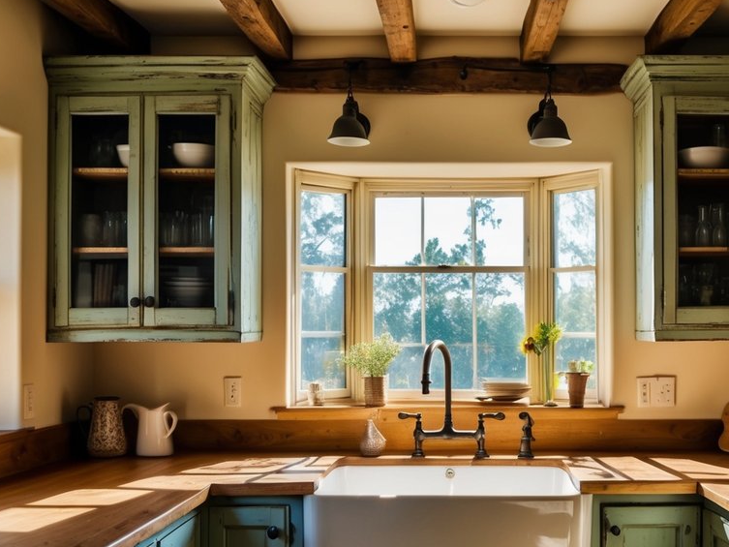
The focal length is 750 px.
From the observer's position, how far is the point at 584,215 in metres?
3.19

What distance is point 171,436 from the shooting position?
309cm

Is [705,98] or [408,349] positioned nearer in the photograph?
[705,98]

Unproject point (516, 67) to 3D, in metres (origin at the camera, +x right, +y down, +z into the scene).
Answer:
(0.63, -0.85, 3.07)

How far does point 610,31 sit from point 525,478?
1822 mm

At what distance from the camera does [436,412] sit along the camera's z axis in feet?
9.95

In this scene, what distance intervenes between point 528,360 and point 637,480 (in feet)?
3.10

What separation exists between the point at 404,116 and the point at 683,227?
1.21 metres

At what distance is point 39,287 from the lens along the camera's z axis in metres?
2.82

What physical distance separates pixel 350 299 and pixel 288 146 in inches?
27.8

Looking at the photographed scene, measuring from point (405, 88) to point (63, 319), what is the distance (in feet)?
5.19

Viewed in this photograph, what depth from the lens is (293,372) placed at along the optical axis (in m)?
3.20

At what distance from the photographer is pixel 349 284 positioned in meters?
3.34

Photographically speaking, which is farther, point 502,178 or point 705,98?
point 502,178

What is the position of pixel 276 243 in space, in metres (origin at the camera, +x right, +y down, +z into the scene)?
(-0.35, -0.12, 3.13)

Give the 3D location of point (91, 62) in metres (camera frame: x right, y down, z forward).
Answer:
(-0.99, -0.77, 2.90)

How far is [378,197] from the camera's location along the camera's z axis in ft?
11.1

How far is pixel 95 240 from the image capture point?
291 cm

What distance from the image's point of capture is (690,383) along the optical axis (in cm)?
293

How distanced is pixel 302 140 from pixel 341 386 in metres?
1.06
